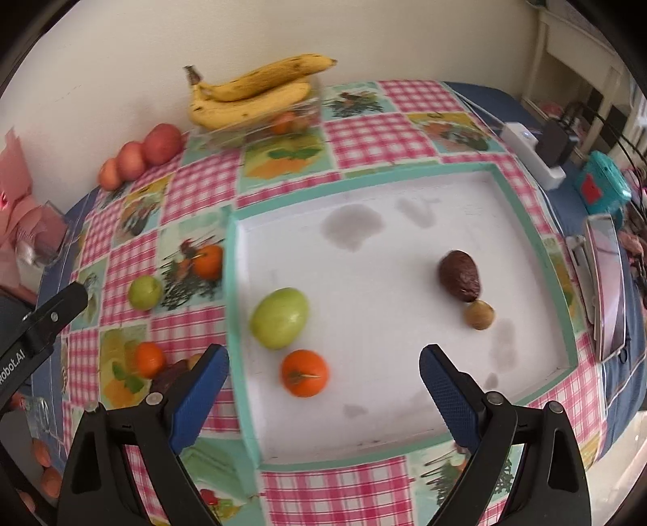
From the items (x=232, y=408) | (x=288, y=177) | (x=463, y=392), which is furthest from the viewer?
(x=288, y=177)

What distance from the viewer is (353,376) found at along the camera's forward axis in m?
0.18

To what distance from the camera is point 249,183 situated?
266mm

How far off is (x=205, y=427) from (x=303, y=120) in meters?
0.37

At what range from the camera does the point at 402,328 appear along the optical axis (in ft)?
0.61

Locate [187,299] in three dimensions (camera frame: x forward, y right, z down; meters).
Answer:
(0.231, -0.140, 0.022)

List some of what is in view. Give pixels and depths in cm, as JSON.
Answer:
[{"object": "tray", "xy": [529, 227], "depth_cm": 17.4}]

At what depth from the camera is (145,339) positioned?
22.1cm

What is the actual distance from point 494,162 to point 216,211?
1.132ft

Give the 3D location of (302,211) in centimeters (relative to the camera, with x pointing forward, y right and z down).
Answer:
(23.8, -1.9, -6.5)

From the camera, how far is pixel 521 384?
0.15m

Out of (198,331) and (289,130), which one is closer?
(198,331)

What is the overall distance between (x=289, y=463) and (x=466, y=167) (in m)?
0.31

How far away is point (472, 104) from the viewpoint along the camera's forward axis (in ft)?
0.94

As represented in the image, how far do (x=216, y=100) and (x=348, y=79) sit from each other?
0.24m

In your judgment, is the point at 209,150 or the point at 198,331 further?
the point at 209,150

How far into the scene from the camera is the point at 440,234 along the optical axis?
211mm

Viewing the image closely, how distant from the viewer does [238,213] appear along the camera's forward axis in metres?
0.22
